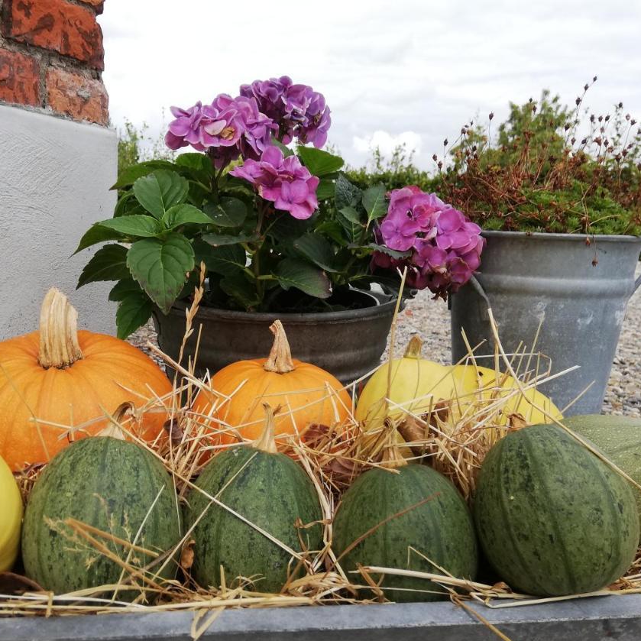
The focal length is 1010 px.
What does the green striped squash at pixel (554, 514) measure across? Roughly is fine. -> Approximately 12 cm.
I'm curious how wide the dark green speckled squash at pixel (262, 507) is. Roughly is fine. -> My estimate is 11 cm.
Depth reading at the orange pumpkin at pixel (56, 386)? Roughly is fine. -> I'd say 98 cm.
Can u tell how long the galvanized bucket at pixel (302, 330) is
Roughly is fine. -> Probably 26 cm.
